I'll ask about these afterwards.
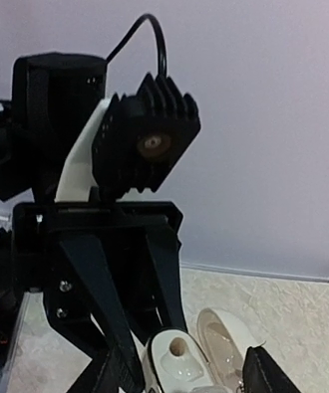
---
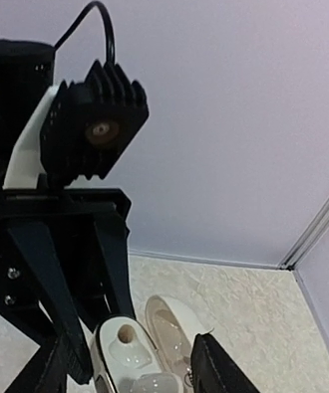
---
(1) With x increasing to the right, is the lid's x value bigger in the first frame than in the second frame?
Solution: Yes
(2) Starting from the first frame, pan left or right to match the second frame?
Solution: Right
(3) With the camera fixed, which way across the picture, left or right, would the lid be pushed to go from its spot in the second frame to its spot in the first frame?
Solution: Right
